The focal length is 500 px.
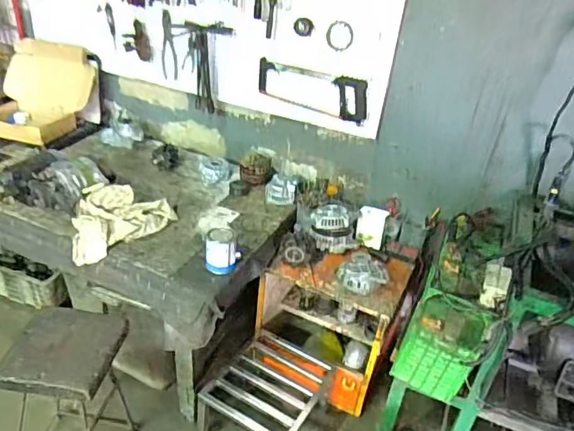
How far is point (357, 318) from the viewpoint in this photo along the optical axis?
69.16 inches

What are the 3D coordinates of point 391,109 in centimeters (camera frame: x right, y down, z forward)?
(34.5, -34.9, 164.0)

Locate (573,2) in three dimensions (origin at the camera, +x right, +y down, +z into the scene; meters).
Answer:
(0.755, -0.560, 1.310)

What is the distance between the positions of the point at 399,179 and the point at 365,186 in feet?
0.415

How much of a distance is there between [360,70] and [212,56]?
549 millimetres

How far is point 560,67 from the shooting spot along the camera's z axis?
4.557ft

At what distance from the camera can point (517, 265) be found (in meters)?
1.159

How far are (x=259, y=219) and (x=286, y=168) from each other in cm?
33.3

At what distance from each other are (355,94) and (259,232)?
21.60 inches

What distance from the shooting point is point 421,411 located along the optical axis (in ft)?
5.335

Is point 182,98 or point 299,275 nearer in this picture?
point 299,275

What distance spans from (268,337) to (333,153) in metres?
0.693

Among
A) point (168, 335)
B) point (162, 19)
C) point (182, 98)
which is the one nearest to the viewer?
point (168, 335)

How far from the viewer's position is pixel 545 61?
1.401 meters

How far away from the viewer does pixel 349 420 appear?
1.686m

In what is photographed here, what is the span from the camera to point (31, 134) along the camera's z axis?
6.078ft

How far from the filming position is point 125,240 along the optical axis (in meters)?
1.469

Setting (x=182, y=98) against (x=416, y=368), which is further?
(x=182, y=98)

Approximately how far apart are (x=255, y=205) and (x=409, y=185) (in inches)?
21.31

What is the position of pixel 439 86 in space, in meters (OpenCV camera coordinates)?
(0.482, -0.407, 1.567)

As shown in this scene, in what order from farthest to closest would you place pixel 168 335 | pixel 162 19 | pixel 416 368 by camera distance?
pixel 162 19 > pixel 168 335 > pixel 416 368

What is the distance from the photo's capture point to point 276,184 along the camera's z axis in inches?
69.64

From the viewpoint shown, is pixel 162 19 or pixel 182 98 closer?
pixel 162 19
